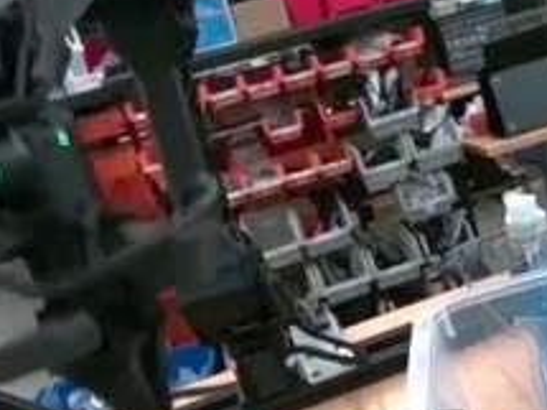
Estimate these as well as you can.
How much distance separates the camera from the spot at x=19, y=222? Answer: About 0.52 m.
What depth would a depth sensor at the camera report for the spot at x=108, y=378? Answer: Looks like 0.54 m.
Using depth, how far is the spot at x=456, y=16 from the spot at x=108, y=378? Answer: It comes to 4.55 m.
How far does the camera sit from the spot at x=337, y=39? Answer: 2.37 m or so.
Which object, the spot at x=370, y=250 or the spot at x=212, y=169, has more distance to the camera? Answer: The spot at x=370, y=250 is further.
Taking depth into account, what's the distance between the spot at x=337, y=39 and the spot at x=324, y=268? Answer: Roughly 0.64 m.
